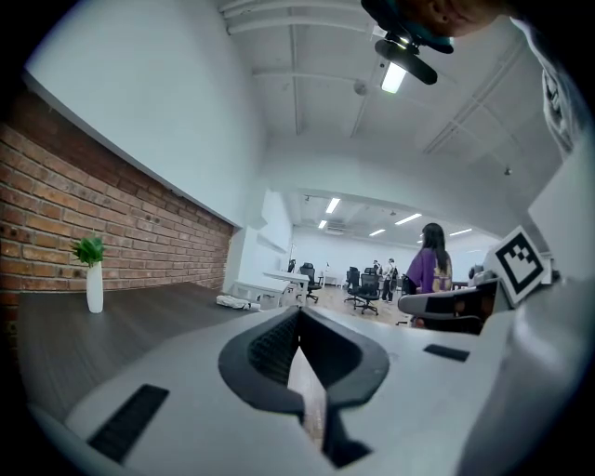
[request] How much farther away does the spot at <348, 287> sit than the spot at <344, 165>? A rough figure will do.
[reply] 7 ft
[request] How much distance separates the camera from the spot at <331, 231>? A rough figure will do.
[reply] 17 ft
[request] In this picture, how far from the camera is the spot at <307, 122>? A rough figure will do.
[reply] 7 ft
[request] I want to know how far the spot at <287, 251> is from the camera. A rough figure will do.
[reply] 18 ft
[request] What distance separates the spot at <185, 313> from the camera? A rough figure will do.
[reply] 2 ft
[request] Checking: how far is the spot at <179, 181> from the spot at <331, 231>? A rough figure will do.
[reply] 16 ft
